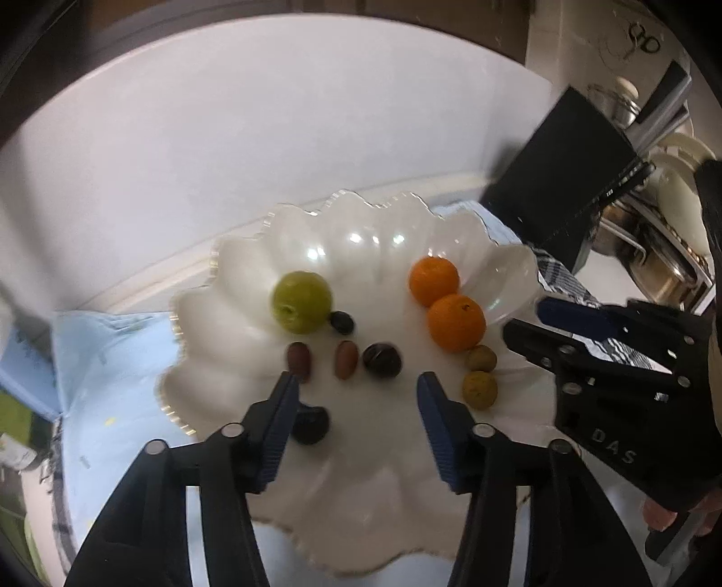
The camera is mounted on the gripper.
Question: Out of the green fruit at column 302, row 300 and the white scalloped bowl, which one is the farther away?
Answer: The green fruit.

Question: In the real world, how wide is the green fruit at column 302, row 300? Use meters.
Answer: 0.046 meters.

Question: how far is the white scalloped bowl at column 364, row 498 from the green fruit at column 302, row 300 in real life
Use meters.
Answer: 0.137 meters.

